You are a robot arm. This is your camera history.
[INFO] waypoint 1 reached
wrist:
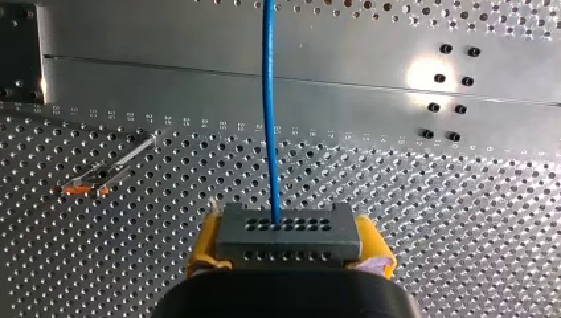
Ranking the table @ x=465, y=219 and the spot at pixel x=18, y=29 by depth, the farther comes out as the table @ x=465, y=219.
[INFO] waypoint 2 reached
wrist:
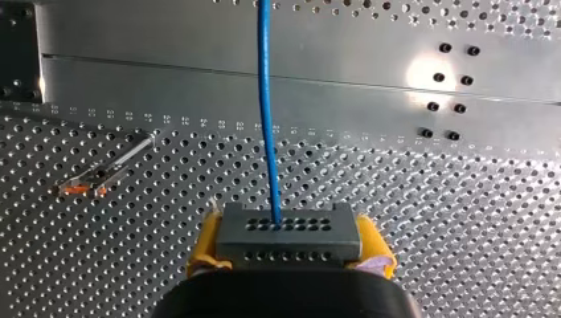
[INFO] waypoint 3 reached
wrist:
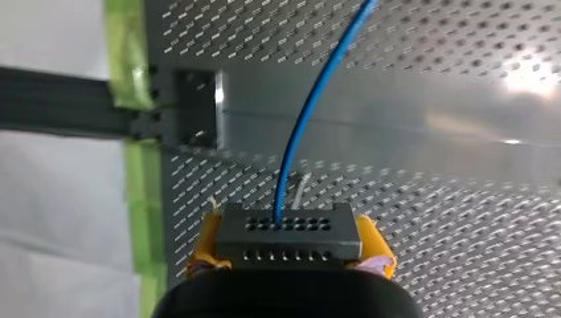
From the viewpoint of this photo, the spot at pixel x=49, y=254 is 624 millimetres away.
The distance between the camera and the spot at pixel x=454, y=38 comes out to 428 millimetres.
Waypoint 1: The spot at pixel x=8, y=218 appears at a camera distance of 468 millimetres.
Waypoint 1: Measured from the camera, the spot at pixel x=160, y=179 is 456 millimetres away.
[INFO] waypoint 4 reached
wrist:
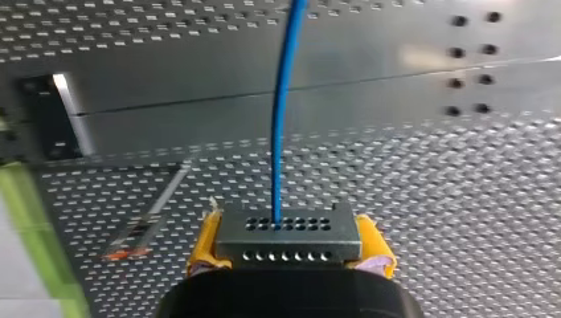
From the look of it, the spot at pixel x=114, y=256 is 331 millimetres from the camera.
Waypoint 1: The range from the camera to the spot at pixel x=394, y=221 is 476 millimetres.
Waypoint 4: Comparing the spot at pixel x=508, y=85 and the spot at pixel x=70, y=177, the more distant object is the spot at pixel x=70, y=177.
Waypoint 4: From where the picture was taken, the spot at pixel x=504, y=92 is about 409 millimetres away.
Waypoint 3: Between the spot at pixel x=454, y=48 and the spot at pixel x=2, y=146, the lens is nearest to the spot at pixel x=454, y=48.
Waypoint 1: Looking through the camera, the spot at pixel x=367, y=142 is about 446 millimetres away.
